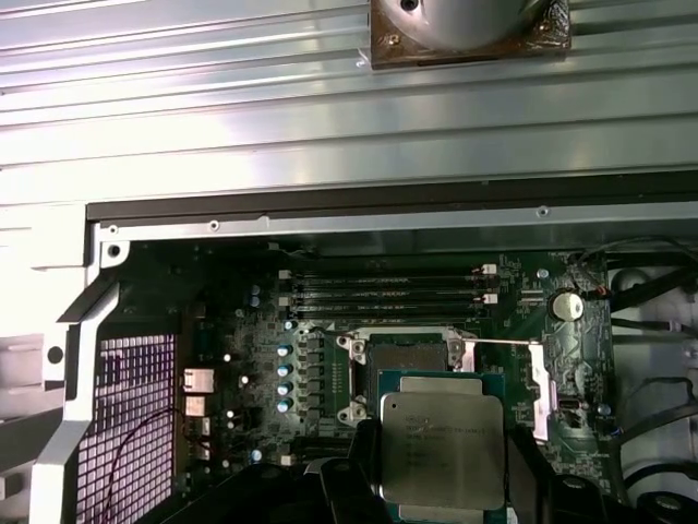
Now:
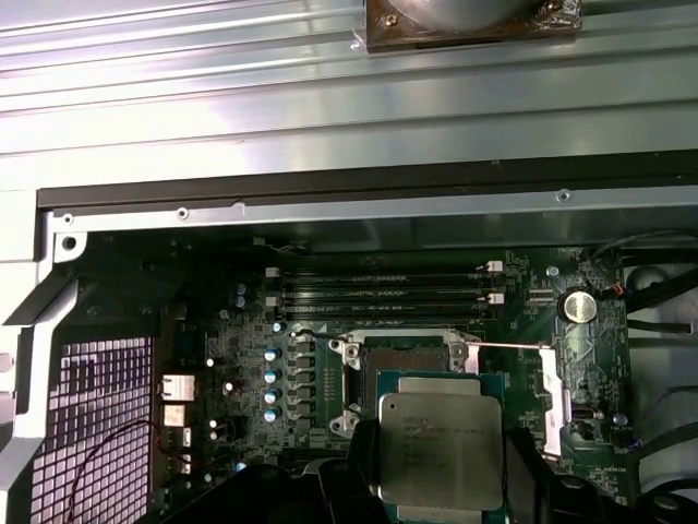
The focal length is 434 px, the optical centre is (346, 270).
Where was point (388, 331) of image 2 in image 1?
[391, 328]
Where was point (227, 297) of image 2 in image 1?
[242, 297]
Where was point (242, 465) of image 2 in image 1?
[257, 452]
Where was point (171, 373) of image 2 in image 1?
[192, 368]
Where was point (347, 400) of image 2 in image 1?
[354, 391]
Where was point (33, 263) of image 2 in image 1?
[82, 268]
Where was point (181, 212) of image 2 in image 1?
[213, 224]
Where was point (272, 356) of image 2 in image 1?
[284, 352]
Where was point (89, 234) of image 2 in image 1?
[132, 242]
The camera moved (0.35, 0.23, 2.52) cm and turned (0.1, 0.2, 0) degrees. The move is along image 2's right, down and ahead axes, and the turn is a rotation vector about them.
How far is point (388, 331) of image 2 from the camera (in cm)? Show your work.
In image 1: (391, 328)
Lens distortion: small
With the camera's turn undone = (391, 328) rotated by (-0.1, -0.2, 0) degrees = (389, 329)
Shift in y = 329 - 331 = -2 px, too small to triangulate
Depth by eye: about 29.3 cm
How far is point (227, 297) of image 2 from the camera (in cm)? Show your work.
In image 1: (242, 297)
Lens distortion: small
With the camera's turn undone = (242, 297) rotated by (-0.1, -0.2, 0) degrees = (240, 298)
Shift in x = 240 - 227 = 13 px
Pixels from centre = 240 - 346 = -106 px
Depth = (focal length * move right - pixels from centre * move ahead) / shift = (434 * 0.35 - (-106) * 2.52) / 13 = (151.9 - (-267.12)) / 13 = 419.02 / 13 = 32.2 cm
